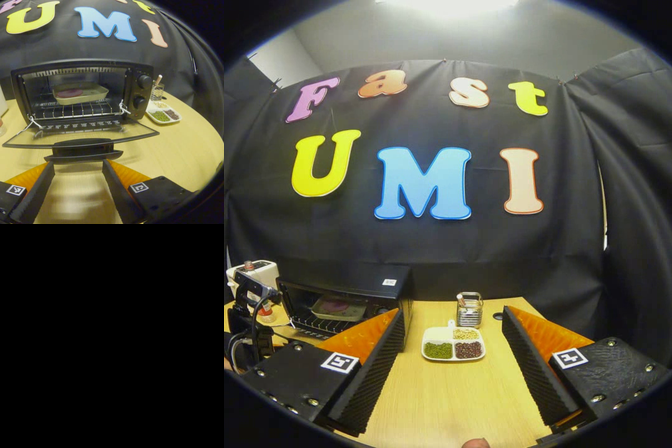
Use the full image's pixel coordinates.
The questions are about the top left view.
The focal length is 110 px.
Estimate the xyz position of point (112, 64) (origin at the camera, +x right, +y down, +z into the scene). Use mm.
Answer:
(9, -114, 212)

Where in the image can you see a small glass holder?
[156,89]

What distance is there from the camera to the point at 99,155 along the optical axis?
140mm

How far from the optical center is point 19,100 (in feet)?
0.606

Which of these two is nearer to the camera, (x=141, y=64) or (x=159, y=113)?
(x=141, y=64)

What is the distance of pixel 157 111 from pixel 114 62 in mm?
293

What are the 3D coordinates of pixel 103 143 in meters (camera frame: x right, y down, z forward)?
(-0.010, 0.051, 0.148)

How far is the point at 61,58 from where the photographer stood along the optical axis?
1.410 feet

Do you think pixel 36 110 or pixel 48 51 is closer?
pixel 36 110

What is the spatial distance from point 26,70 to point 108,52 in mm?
470

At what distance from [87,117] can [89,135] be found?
65 millimetres

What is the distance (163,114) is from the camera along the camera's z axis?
15.43 inches

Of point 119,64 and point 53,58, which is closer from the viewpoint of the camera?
point 119,64

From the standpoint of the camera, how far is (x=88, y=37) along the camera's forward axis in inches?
16.73

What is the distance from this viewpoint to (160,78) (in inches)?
15.54

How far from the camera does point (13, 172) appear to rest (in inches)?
4.58

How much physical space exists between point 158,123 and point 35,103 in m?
0.412

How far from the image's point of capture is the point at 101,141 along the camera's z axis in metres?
0.151

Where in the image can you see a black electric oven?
(81, 89)
